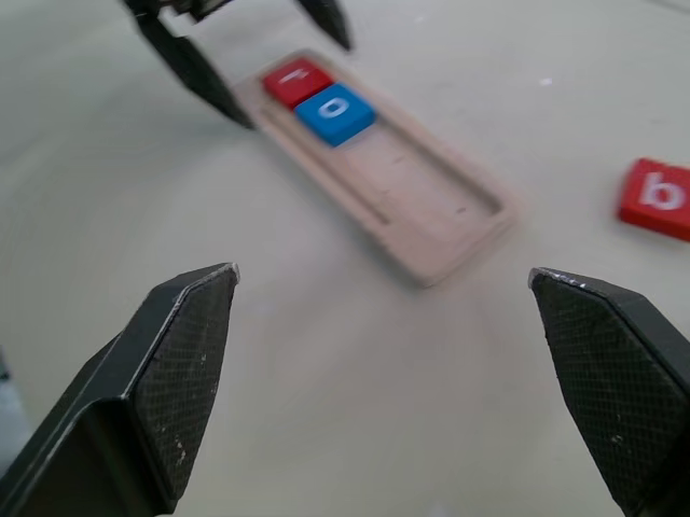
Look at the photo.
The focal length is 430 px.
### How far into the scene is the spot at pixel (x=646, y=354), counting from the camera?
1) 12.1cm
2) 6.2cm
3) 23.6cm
2

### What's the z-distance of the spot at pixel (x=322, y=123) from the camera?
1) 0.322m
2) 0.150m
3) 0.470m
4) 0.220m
4

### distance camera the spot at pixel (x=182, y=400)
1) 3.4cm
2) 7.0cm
2

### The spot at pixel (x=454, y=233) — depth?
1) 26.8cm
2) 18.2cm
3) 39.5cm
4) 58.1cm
2

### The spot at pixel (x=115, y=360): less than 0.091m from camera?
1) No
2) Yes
2

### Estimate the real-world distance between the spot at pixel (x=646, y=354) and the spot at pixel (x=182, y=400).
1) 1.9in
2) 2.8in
2

